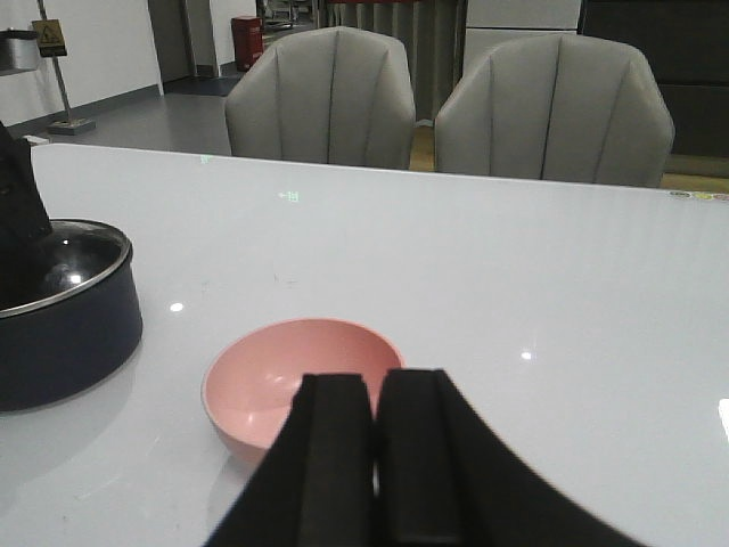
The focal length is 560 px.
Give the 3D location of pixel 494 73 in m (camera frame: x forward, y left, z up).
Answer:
(1.205, -0.285, 0.398)

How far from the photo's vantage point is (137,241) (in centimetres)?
69.5

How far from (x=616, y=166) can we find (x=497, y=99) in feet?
0.93

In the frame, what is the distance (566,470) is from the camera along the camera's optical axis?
1.221ft

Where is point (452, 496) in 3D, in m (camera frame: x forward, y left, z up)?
(0.082, -0.013, -0.034)

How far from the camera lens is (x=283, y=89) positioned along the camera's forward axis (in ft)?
4.46

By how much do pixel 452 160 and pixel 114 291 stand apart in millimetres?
895

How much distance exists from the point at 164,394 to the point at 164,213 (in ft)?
1.27

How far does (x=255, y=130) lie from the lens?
134.8 cm

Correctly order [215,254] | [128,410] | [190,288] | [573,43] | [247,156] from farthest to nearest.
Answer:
[247,156] > [573,43] > [215,254] > [190,288] > [128,410]

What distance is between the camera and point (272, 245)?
0.68 metres

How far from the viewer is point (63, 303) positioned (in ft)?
1.31

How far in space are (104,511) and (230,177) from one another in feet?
2.04

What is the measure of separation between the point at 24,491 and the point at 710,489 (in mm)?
437

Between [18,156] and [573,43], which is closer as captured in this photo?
[18,156]

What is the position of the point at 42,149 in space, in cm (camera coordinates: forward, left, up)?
(104.3, 58.8, 20.3)

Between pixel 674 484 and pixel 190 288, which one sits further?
pixel 190 288

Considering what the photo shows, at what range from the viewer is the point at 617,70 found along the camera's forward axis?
3.708ft

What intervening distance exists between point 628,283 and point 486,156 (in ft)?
2.28

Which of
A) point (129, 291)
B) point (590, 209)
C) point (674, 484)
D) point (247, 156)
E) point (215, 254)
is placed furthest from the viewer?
point (247, 156)

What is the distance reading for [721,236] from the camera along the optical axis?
0.68 m

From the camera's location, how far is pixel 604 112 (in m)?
1.15

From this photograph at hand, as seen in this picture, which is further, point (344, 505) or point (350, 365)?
point (350, 365)
